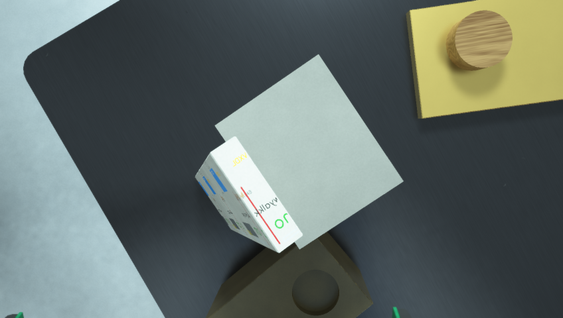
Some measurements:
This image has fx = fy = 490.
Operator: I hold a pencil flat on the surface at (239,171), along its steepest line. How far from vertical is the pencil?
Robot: Approximately 73°.
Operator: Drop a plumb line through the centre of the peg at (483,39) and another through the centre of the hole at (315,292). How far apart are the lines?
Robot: Approximately 190 millimeters.
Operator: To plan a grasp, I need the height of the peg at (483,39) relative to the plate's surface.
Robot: Approximately 20 millimeters.
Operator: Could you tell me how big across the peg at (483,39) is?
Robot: Approximately 36 millimeters.
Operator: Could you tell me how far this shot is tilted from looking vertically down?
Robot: Approximately 5°.
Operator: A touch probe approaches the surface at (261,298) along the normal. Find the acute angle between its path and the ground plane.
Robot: Approximately 90°.
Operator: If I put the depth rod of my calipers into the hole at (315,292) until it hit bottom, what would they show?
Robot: Approximately 7 millimeters.
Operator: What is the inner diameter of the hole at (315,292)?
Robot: Approximately 29 millimeters.
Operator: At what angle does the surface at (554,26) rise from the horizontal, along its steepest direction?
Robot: Approximately 0°.
